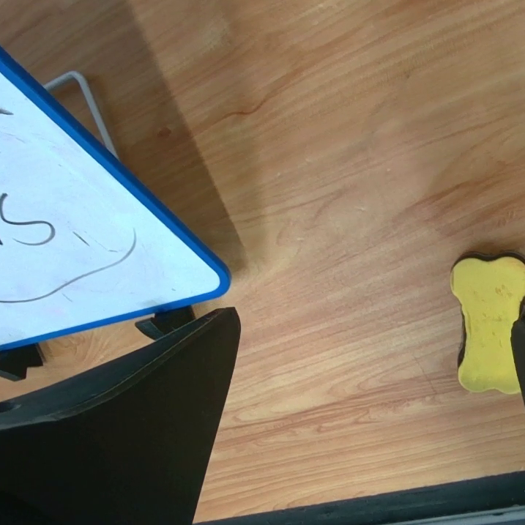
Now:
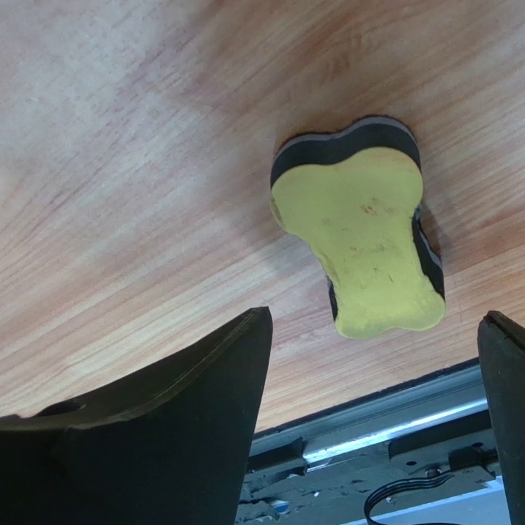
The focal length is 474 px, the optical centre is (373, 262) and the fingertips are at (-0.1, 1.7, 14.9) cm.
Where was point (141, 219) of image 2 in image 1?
[374, 280]
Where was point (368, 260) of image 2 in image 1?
[490, 325]
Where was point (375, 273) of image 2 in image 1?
[492, 336]
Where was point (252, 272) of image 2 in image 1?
[417, 333]
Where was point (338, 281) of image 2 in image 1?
[470, 334]
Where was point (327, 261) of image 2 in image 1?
[468, 318]
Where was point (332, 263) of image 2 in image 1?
[470, 321]
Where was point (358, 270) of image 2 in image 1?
[483, 331]
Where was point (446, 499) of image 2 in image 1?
out of view
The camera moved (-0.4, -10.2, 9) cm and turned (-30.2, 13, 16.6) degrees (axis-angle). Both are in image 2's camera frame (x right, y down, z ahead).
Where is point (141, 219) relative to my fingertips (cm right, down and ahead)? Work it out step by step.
In image 1: (374, 280)
Lens distortion: small
With the camera's turn undone = (374, 280) rotated by (30.2, -13, -16.6) degrees = (221, 26)
Shift in y = 26 − 219 = -193 px
Pixels from centre = 26 − 262 = -236 px
Depth = (focal length × move down − pixels from centre × move ahead) ÷ shift = (474 × (-10.2) − (-236) × 9) ÷ (-193) = (-4834.8 − (-2124)) ÷ (-193) = -2710.8 ÷ (-193) = 14.0 cm
Right of the camera = (x − centre x) × depth ÷ focal length = (141 − 373) × 14.0 ÷ 474 = -6.9 cm
Down from the camera = (y − centre y) × depth ÷ focal length = (219 − 262) × 14.0 ÷ 474 = -1.3 cm
Offset = (right, down, depth) − fingertips = (-6.9, -1.3, 14.0) − (-0.1, 1.7, 14.9) = (-6.8, -3.0, -0.9) cm
Between the fingers? no
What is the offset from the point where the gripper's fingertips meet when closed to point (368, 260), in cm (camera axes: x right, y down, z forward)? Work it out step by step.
In image 1: (490, 325)
Lens distortion: small
With the camera's turn undone = (490, 325) rotated by (30.2, -13, -16.6) degrees = (360, 46)
Shift in y = 46 − 260 = -214 px
Pixels from centre = 46 − 262 = -216 px
Depth = (focal length × move down − pixels from centre × move ahead) ÷ shift = (474 × (-10.2) − (-216) × 9) ÷ (-214) = (-4834.8 − (-1944)) ÷ (-214) = -2890.8 ÷ (-214) = 13.5 cm
Right of the camera = (x − centre x) × depth ÷ focal length = (368 − 373) × 13.5 ÷ 474 = -0.1 cm
Down from the camera = (y − centre y) × depth ÷ focal length = (260 − 262) × 13.5 ÷ 474 = -0.1 cm
Offset = (right, down, depth) − fingertips = (-0.1, -0.1, 13.5) − (-0.1, 1.7, 14.9) = (0.0, -1.8, -1.4) cm
Between the fingers? no
